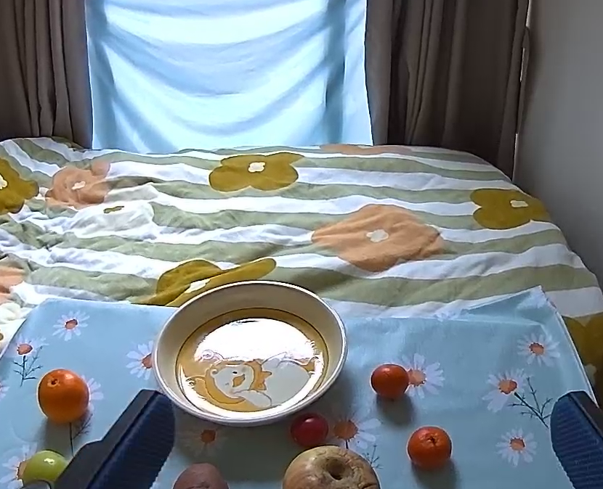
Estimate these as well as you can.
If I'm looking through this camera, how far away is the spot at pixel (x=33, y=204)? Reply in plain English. 118.8 centimeters or so.
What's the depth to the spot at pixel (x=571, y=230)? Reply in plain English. It's about 112.4 centimeters away.
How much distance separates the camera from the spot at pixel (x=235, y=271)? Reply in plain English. Roughly 86.8 centimeters.
